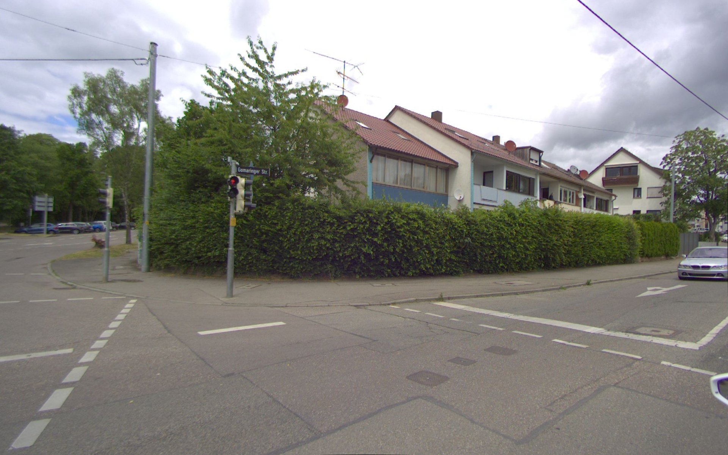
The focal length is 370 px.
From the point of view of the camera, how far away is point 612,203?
159 feet

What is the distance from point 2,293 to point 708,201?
55.5 meters

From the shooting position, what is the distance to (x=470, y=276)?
1413 centimetres

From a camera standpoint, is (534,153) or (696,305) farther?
(534,153)

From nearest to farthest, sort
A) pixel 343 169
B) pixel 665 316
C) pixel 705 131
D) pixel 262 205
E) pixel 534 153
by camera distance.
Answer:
pixel 665 316
pixel 262 205
pixel 343 169
pixel 534 153
pixel 705 131

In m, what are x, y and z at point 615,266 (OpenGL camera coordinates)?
(12.52, -1.77, -18.76)

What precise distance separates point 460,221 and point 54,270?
1549 centimetres

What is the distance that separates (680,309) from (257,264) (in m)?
11.8

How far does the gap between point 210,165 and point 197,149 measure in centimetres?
84

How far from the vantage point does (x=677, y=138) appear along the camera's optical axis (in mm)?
43072

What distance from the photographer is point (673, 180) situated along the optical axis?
40.9 m

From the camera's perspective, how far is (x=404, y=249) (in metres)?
13.7

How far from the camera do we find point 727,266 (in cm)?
1498

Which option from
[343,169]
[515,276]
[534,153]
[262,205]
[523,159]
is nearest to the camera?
[262,205]

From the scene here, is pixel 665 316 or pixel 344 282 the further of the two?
pixel 344 282

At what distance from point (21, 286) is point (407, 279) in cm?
1120

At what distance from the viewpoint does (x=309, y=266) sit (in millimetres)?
13314

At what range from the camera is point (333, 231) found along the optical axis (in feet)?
42.1

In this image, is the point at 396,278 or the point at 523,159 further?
the point at 523,159

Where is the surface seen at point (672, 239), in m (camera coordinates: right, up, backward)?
(23.33, -0.67, -28.50)

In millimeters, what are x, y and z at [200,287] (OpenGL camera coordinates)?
(-4838, -1608, -10838)

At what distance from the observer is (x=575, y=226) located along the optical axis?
18670mm

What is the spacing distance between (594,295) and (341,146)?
34.1ft
